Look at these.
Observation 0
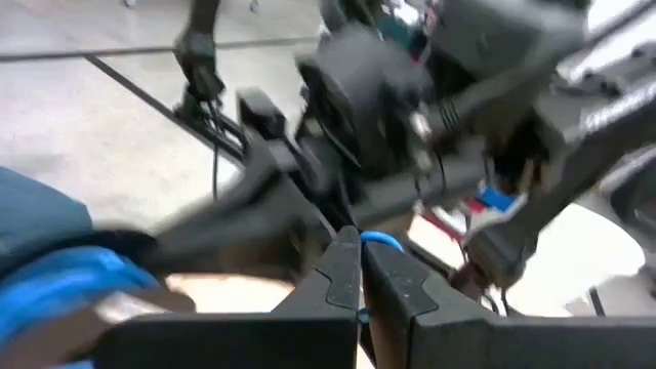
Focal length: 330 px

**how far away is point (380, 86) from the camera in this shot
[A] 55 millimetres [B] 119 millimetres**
[B]

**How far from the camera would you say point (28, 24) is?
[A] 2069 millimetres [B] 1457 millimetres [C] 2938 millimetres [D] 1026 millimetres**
[A]

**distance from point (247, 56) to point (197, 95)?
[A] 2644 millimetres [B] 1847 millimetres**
[A]

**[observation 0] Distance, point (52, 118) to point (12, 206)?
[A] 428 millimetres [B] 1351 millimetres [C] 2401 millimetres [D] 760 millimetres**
[B]

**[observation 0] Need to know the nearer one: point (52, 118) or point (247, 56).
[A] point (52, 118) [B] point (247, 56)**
[A]

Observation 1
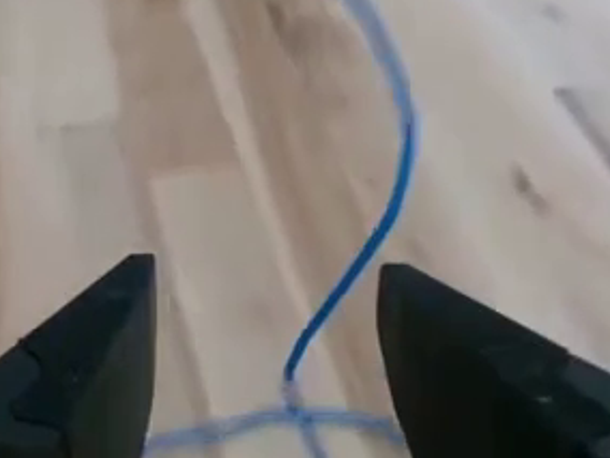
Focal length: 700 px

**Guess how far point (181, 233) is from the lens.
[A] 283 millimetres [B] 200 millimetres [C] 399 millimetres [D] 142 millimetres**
[A]

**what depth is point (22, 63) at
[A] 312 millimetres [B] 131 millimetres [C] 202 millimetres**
[A]

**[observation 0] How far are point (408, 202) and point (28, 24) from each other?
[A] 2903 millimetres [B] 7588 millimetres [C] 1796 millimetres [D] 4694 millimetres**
[A]

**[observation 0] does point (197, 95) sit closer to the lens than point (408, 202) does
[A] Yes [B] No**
[B]

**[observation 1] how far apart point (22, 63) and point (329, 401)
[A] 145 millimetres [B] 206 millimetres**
[B]

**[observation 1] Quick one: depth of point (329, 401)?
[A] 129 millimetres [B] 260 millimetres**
[B]

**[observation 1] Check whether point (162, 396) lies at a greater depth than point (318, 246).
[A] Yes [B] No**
[B]

